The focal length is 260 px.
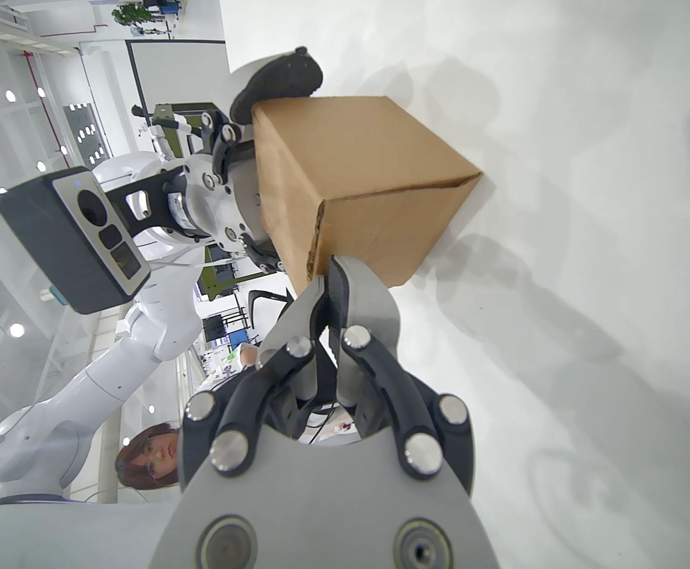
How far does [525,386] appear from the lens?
0.417ft

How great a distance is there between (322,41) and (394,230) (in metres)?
0.181

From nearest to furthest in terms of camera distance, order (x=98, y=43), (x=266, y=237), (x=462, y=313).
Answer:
(x=462, y=313) → (x=266, y=237) → (x=98, y=43)

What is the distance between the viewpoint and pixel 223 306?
5553 mm

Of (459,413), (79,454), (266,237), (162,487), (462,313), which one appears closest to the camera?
(459,413)

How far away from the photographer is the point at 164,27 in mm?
3588

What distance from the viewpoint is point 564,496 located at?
11.8 cm

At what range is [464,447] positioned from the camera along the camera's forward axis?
2.40 inches

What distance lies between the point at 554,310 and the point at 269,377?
0.388ft

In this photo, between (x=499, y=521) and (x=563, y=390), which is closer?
(x=563, y=390)

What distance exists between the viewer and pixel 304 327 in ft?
0.323

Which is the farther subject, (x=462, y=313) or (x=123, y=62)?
(x=123, y=62)

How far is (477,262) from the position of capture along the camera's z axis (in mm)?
134

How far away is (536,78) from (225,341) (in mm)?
5833

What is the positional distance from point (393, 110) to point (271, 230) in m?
0.100

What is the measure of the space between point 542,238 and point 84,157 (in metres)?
7.397

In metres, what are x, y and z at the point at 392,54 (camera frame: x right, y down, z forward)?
(0.030, -0.123, 0.142)

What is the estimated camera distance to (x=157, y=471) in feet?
2.463

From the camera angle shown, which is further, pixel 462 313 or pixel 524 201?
pixel 462 313

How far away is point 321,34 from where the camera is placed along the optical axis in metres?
0.192

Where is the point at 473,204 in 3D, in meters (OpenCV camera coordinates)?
(0.067, -0.032, 0.127)

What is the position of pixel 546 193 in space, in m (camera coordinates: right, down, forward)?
(0.081, -0.029, 0.096)

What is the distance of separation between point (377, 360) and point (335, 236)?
52 mm
